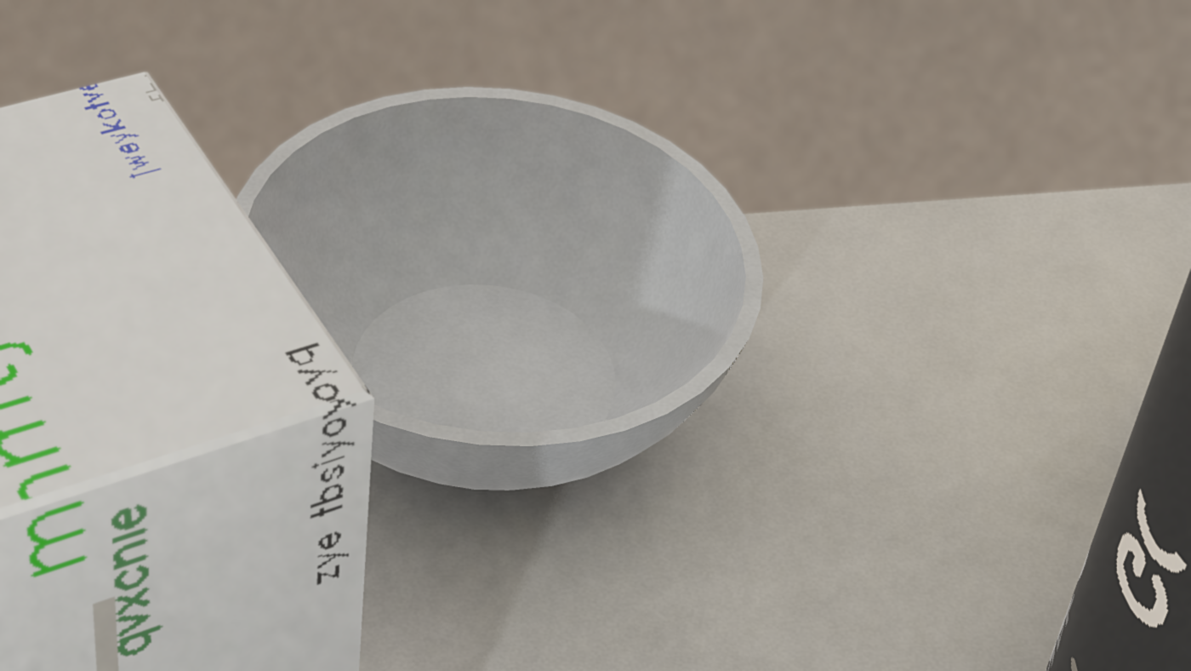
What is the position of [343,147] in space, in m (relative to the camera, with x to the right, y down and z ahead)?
(-0.045, -0.034, 0.436)

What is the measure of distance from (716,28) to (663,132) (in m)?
0.05

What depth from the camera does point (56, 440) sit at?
0.25 metres

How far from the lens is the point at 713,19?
2.726 feet

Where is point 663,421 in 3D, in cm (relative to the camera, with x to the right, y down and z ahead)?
(1.1, 1.4, 39.0)

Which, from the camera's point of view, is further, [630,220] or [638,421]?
[630,220]

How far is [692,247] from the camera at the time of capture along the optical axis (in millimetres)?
434

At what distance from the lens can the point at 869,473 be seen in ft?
1.41

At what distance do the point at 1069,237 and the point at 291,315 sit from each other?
249mm

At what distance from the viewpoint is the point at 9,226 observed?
0.28 metres

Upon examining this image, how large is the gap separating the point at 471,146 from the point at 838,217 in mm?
79

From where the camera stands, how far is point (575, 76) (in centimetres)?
83.5

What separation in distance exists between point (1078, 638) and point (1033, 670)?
0.209 feet

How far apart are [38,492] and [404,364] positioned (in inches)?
7.31

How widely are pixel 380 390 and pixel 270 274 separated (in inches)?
5.99

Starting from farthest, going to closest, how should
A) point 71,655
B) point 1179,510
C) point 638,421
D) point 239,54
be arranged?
point 239,54
point 638,421
point 1179,510
point 71,655

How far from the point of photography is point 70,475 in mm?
250

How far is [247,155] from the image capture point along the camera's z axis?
2.713ft

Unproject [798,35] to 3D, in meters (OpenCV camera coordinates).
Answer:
(0.071, -0.104, 0.844)

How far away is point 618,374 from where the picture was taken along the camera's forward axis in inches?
17.11

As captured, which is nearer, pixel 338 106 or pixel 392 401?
pixel 392 401

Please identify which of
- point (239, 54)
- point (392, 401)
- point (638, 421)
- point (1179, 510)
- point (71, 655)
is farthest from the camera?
point (239, 54)

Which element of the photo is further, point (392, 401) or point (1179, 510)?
point (392, 401)
